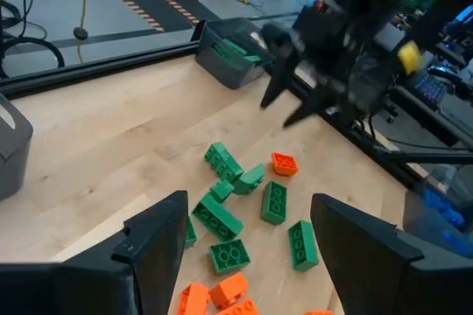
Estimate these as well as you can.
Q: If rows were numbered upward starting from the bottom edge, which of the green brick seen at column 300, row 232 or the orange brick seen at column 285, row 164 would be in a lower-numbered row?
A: the green brick
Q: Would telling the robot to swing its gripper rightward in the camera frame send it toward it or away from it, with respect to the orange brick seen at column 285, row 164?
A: toward it
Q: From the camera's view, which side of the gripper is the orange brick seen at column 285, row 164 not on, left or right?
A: left
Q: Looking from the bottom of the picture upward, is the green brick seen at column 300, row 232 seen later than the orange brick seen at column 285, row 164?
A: no
